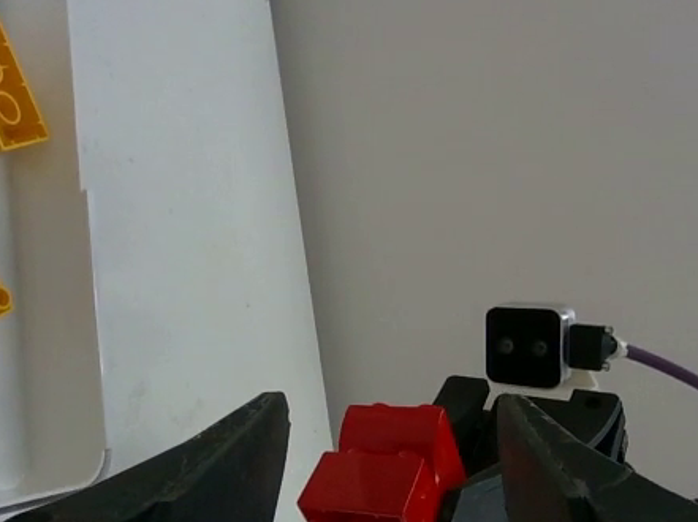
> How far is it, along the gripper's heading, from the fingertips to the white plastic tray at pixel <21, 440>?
52 millimeters
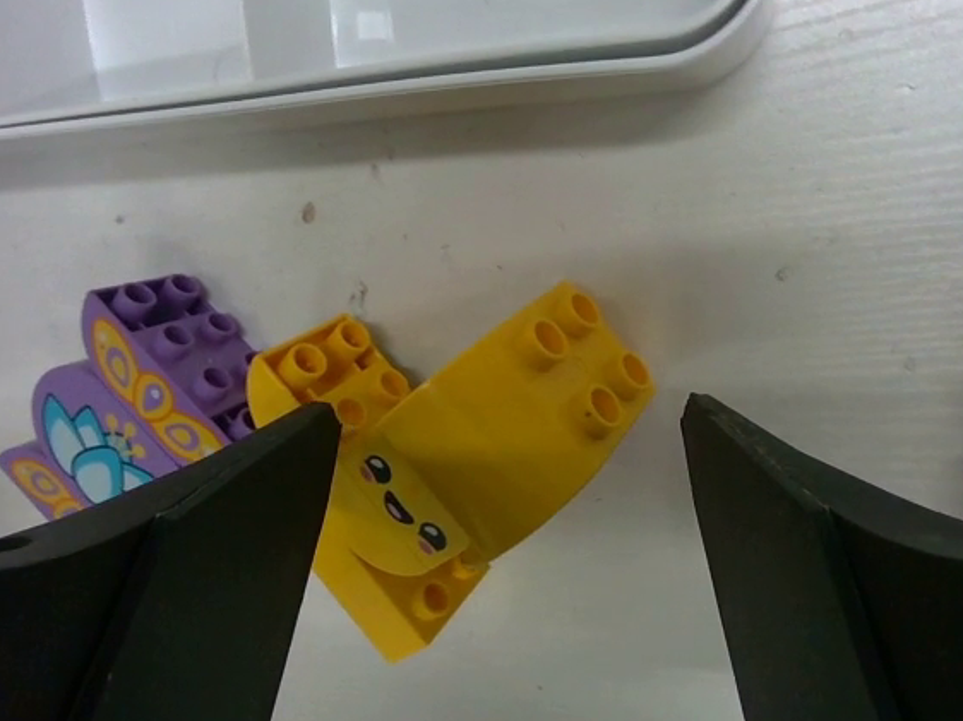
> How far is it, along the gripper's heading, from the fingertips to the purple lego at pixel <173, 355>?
29 millimeters
